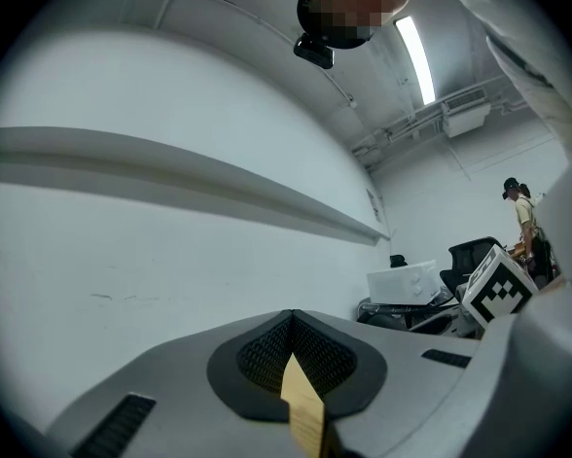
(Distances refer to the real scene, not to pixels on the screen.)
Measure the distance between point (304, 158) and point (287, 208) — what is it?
0.445 metres

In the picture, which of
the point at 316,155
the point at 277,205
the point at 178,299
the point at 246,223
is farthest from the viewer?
the point at 316,155

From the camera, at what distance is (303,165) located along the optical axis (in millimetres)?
992

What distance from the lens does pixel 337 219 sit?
123.0 cm

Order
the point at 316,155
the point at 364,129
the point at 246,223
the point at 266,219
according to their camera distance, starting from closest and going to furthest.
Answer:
the point at 246,223, the point at 266,219, the point at 316,155, the point at 364,129

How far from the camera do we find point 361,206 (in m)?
1.619

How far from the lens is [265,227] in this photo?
0.771m

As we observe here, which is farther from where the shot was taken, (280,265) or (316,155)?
(316,155)

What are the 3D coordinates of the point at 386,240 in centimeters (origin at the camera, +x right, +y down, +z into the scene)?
(181.1, 19.7, 230.8)

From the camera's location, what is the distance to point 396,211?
243.1 cm

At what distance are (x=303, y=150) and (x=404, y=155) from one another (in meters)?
2.912

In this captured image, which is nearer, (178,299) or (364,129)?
(178,299)

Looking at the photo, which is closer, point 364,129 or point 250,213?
point 250,213

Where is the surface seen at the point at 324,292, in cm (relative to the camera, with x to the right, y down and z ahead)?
(25.5, 42.3, 90.7)

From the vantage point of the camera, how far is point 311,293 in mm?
828

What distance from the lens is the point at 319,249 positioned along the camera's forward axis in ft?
3.337

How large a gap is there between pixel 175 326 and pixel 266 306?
0.377 meters

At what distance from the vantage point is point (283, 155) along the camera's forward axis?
86.2 cm

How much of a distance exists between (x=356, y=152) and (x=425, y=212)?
1712 millimetres

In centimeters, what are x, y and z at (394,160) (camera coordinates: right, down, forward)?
(232.8, -151.5, 258.2)

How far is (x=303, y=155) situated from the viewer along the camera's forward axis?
41.51 inches

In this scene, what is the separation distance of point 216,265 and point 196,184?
0.371 meters

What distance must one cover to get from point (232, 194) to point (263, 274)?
417mm
